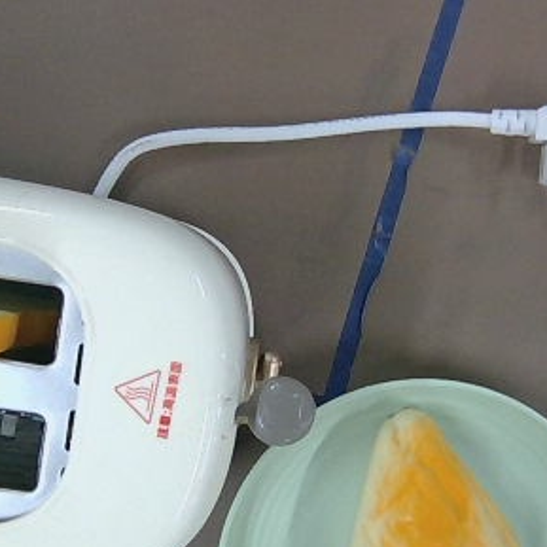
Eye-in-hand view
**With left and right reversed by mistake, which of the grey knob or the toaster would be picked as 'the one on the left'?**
the grey knob

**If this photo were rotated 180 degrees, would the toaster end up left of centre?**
no

